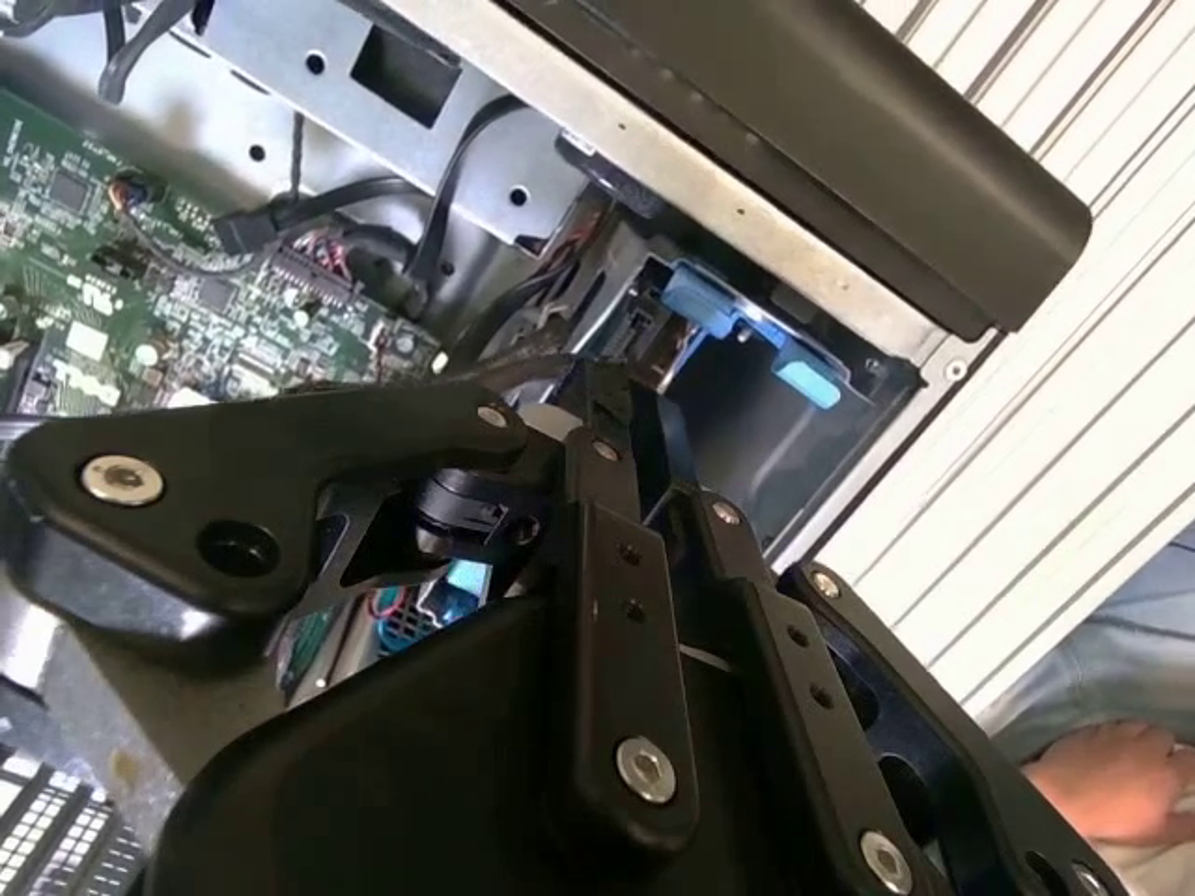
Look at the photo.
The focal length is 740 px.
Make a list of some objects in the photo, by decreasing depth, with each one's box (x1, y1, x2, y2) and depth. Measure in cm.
1. green circuit board: [0, 91, 439, 416], 29.1 cm
2. black cable: [116, 209, 265, 278], 28.5 cm
3. black cable: [330, 224, 415, 269], 28.2 cm
4. black cable: [271, 175, 420, 235], 26.2 cm
5. black cable: [405, 95, 527, 284], 21.7 cm
6. black cable: [443, 315, 571, 381], 19.6 cm

